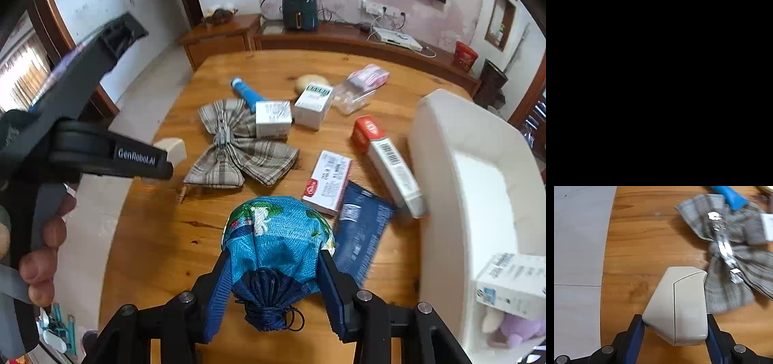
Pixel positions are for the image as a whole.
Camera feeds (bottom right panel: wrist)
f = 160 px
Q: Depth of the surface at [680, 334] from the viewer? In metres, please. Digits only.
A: 0.093
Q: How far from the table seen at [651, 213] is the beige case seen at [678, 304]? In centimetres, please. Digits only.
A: 13.7
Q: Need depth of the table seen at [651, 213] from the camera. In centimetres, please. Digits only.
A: 19.1
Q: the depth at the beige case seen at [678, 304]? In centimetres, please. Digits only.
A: 9.5
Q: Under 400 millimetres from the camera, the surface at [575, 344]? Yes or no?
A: no
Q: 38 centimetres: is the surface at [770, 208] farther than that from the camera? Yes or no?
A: no
